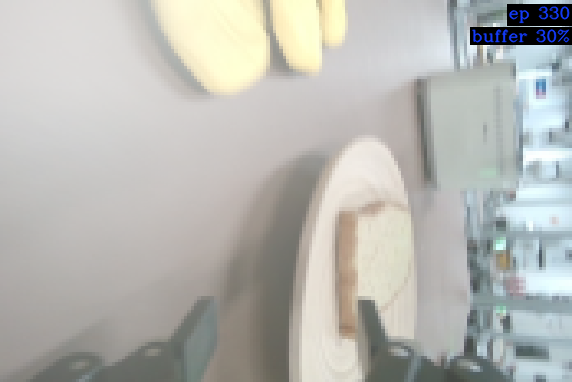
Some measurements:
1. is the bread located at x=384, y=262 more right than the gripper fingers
Yep
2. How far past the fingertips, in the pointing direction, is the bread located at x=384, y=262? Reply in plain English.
To be level with the bread located at x=384, y=262, the gripper must still advance 0.209 m.
